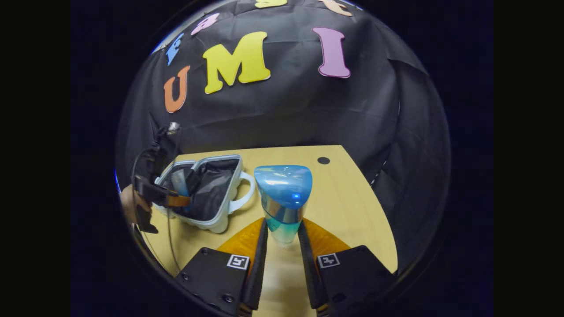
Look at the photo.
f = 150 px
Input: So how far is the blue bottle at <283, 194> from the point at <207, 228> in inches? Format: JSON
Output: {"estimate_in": 13.6}
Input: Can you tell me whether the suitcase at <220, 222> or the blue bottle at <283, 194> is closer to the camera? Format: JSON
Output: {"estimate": "blue bottle"}
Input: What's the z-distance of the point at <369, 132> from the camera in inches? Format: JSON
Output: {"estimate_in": 26.6}
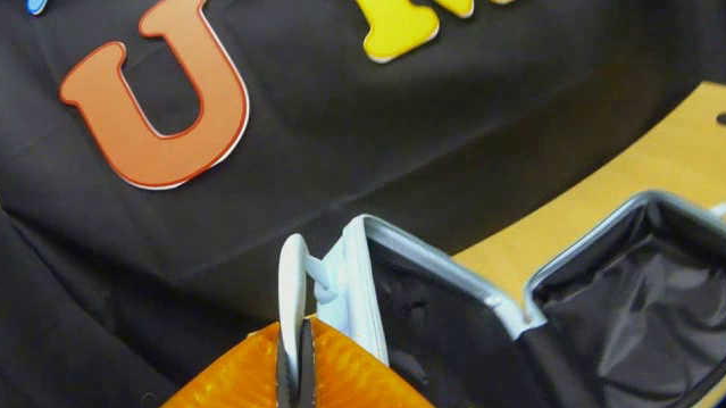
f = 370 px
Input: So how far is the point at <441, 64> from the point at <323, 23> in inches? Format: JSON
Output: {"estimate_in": 6.4}
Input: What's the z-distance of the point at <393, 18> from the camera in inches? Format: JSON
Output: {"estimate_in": 15.6}
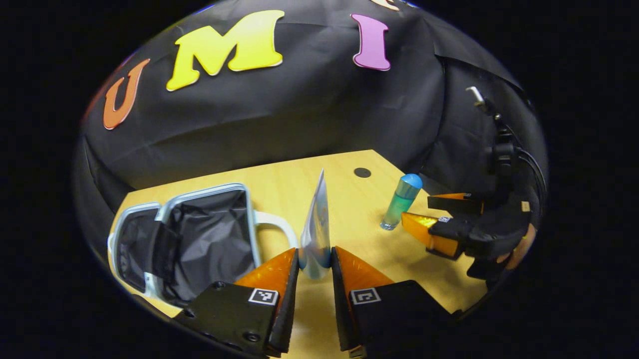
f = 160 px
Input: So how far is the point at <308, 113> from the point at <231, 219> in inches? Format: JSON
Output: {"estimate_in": 14.4}
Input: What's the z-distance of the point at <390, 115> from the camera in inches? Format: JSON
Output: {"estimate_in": 19.2}
